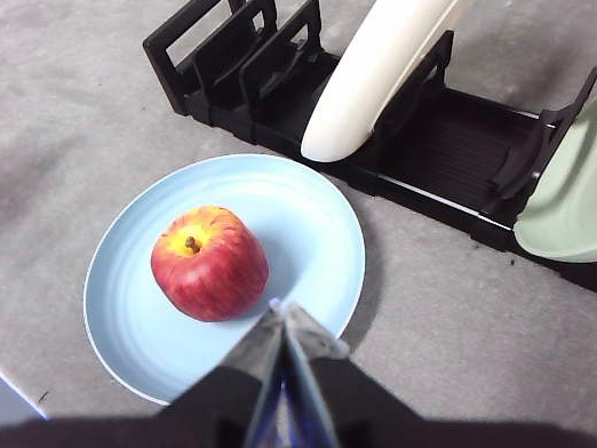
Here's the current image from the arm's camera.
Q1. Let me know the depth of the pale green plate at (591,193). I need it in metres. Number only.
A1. 0.339

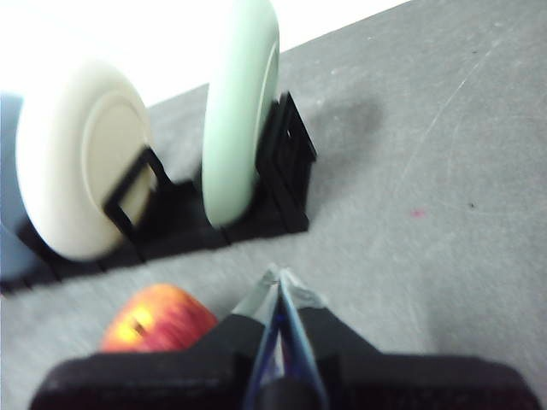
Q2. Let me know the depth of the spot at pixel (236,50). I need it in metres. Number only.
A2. 0.242

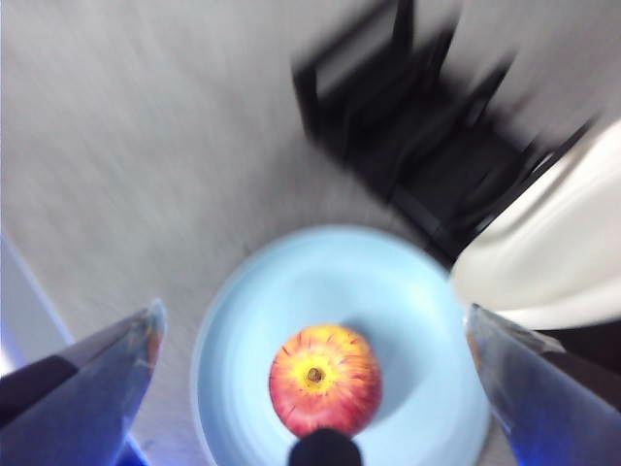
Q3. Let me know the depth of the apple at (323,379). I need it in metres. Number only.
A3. 0.248

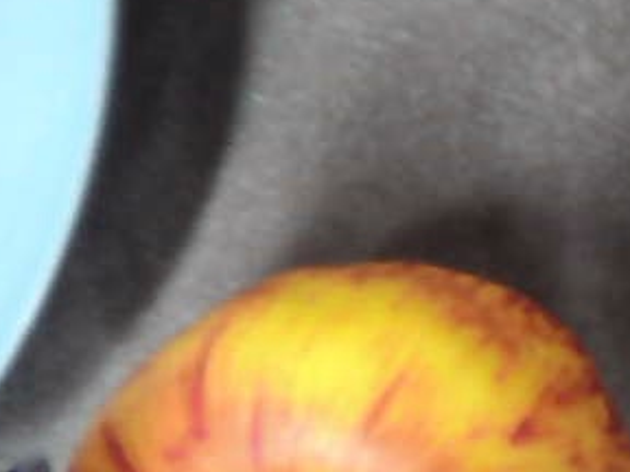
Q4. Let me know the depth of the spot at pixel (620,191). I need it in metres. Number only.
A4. 0.151

